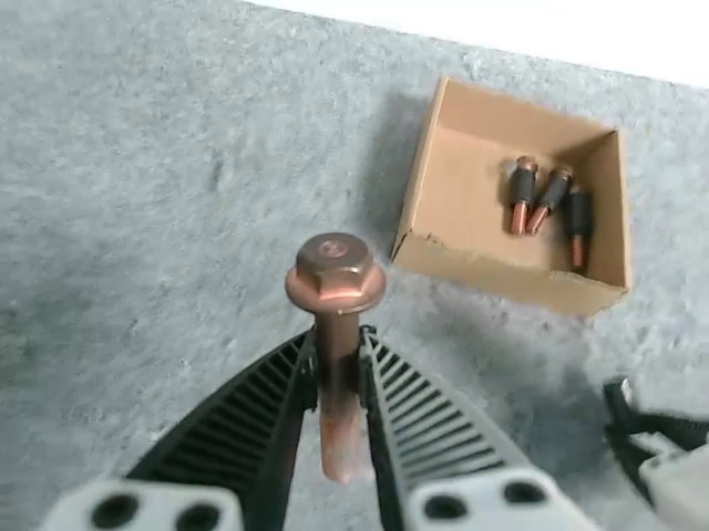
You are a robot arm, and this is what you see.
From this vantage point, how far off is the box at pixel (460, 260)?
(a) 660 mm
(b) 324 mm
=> b
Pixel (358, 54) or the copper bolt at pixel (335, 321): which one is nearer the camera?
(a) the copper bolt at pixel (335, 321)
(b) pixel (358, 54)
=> a
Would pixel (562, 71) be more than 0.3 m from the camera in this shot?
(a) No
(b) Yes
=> b
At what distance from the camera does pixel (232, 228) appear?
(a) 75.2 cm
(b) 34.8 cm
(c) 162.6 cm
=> b
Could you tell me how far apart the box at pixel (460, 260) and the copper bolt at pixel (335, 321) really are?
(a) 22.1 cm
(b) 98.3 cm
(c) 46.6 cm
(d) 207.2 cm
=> a
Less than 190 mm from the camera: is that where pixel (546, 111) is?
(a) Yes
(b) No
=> b
